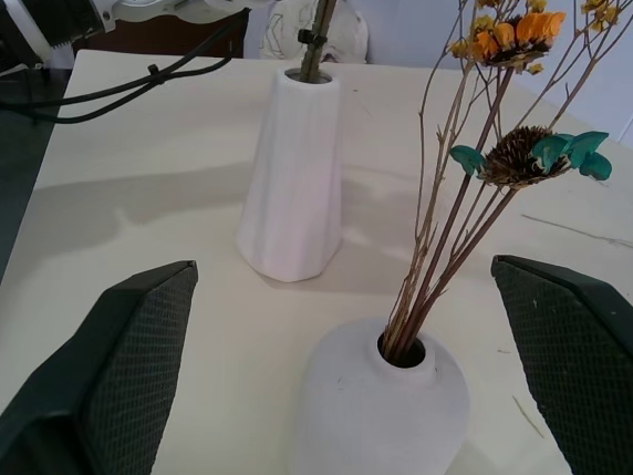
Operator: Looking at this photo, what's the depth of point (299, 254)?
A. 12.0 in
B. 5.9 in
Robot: A
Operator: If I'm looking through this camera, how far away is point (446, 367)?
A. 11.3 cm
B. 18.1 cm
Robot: B
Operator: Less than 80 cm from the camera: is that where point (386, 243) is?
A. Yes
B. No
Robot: A
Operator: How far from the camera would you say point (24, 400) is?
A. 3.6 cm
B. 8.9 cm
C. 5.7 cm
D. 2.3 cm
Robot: C
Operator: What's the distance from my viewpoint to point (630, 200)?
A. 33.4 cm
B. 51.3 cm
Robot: B
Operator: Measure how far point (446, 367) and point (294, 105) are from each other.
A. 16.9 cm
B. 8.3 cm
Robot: A
